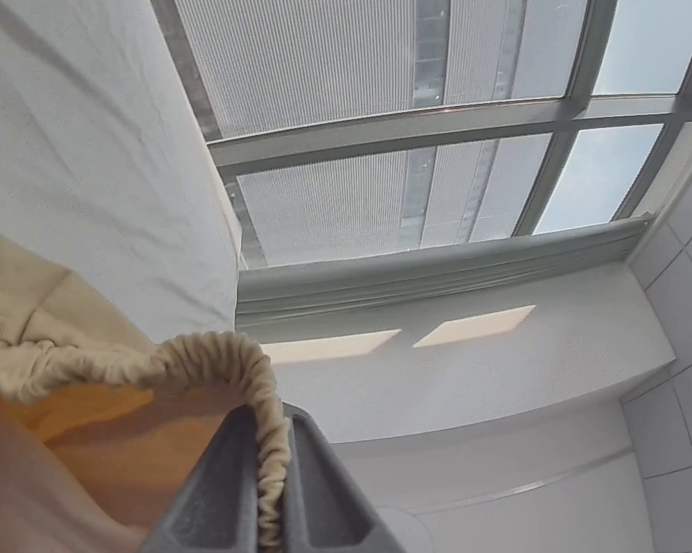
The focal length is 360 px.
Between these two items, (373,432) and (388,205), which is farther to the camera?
(373,432)

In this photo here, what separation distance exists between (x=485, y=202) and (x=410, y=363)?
96.9cm

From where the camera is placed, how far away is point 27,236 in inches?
13.28

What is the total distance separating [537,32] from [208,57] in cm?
129.0

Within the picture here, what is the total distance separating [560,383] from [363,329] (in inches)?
48.27

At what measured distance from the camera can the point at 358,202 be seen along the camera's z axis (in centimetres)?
164.6

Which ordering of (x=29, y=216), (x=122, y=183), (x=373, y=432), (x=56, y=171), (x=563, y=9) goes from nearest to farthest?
(x=29, y=216), (x=56, y=171), (x=122, y=183), (x=563, y=9), (x=373, y=432)

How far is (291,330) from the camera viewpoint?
2194 mm

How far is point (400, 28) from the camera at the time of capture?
1.103 m

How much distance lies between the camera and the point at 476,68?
1294 mm

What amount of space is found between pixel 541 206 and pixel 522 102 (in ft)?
2.447

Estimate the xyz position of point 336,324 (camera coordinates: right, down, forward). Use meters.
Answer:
(-0.055, 0.295, 2.218)

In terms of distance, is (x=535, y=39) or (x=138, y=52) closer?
(x=138, y=52)

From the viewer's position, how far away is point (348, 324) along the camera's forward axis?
2.220 m

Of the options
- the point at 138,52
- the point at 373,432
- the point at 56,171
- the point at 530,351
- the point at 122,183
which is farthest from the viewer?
the point at 530,351

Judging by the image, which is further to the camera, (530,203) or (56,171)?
(530,203)

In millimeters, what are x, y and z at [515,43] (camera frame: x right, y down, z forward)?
(720, -882, 1221)

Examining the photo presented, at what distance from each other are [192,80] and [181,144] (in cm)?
36.6

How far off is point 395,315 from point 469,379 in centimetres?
56.9

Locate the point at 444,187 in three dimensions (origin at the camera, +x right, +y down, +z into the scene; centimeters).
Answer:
(47.3, -40.5, 167.9)

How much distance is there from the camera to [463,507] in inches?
86.44

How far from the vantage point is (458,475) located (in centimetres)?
229.0

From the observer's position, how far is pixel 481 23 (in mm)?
1134
